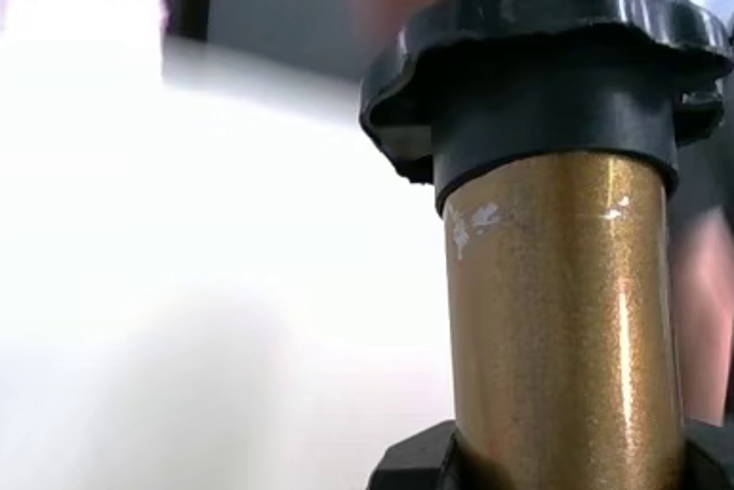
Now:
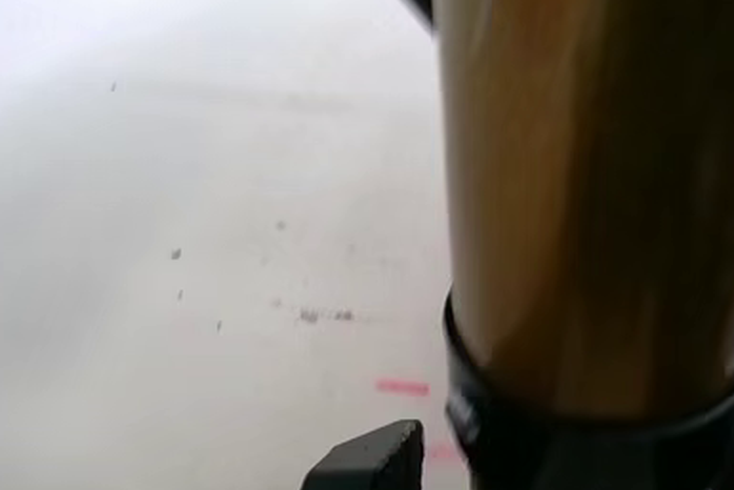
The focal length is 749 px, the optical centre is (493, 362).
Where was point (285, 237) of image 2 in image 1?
out of view
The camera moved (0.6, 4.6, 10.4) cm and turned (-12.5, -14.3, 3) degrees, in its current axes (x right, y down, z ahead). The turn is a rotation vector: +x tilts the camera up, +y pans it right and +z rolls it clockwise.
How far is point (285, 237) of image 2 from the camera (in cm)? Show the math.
Same point in image 1: out of view, so can't triangulate
Estimated depth ≈ 18.9 cm
